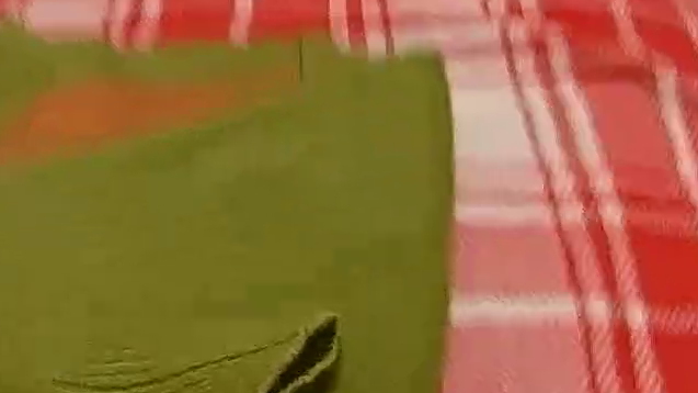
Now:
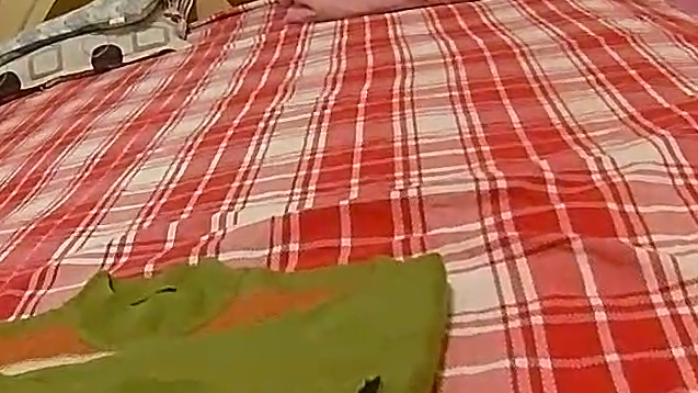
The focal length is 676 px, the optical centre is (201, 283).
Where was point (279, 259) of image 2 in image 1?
[126, 23]
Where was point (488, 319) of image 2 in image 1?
[520, 194]
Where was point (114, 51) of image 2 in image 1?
out of view
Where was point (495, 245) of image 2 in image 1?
[517, 46]
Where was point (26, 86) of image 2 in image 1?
out of view
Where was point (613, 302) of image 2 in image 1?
out of view
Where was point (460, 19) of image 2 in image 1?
out of view
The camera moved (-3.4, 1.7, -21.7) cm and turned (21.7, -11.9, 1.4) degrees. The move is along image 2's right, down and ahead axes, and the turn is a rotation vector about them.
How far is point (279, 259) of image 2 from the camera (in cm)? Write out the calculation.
Match in image 1: (126, 23)
Lens distortion: too large to triangulate
Depth ~ 52.5 cm
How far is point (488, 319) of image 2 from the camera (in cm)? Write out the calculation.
Match in image 1: (520, 194)
Lens distortion: too large to triangulate
Depth ~ 39.0 cm
